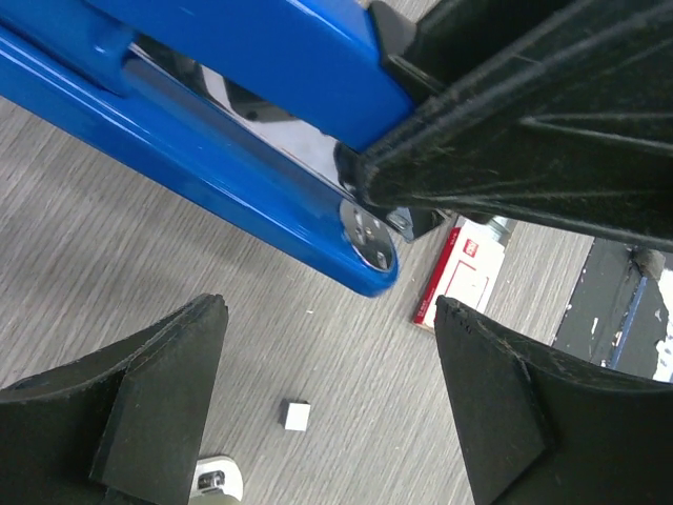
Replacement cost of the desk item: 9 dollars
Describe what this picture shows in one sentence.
A blue and black stapler looms close to the camera above a grey wood-grain surface, with a red-and-white box behind it and two dark gripper fingers at the bottom edge.
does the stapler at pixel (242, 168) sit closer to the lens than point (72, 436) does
Nope.
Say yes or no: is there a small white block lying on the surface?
Yes, there is.
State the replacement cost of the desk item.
The replacement cost is 9 dollars.
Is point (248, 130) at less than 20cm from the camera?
Yep.
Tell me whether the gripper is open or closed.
The gripper is open.
